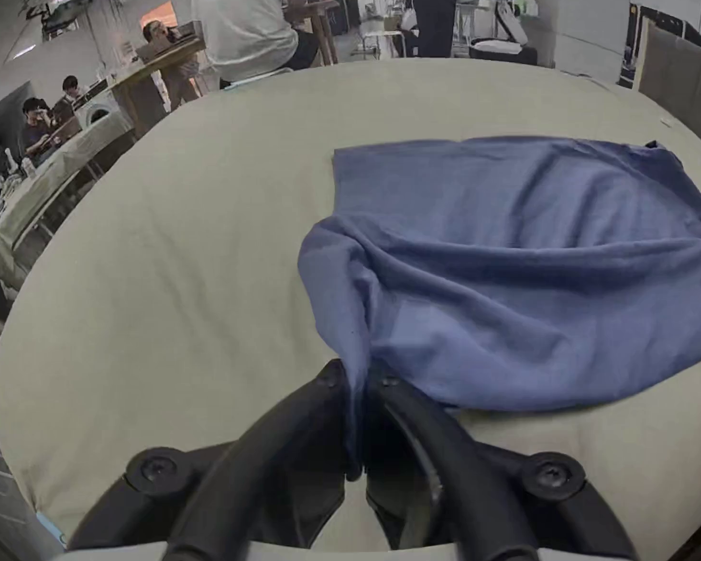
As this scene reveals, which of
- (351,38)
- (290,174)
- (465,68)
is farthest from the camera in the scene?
(351,38)

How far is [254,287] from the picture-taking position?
220 mm

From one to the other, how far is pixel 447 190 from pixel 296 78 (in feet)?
2.372

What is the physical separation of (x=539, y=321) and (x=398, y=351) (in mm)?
96

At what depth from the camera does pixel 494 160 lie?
0.259 metres

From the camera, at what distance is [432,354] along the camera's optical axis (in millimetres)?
151

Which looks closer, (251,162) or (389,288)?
(389,288)

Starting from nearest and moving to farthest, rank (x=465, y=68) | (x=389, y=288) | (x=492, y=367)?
1. (x=492, y=367)
2. (x=389, y=288)
3. (x=465, y=68)

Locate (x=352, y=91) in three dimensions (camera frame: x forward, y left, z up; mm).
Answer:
(495, -3, 410)

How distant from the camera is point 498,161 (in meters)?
0.257

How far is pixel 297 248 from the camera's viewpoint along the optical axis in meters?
0.238

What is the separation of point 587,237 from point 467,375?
17.0 centimetres

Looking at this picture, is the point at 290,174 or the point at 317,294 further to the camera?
the point at 290,174

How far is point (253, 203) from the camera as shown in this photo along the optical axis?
29.1cm

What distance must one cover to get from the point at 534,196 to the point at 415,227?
5.04 inches

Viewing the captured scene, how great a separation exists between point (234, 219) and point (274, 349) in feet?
0.543

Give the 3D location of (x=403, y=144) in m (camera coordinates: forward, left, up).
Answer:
(0.313, -0.068, 0.172)

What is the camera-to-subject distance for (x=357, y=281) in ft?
0.596

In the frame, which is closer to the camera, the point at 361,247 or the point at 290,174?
the point at 361,247

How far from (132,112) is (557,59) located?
405.6cm

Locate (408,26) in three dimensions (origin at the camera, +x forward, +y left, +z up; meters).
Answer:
(2.267, -0.706, 3.056)

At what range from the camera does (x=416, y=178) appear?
0.260 meters

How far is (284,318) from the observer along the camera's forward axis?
19.9cm
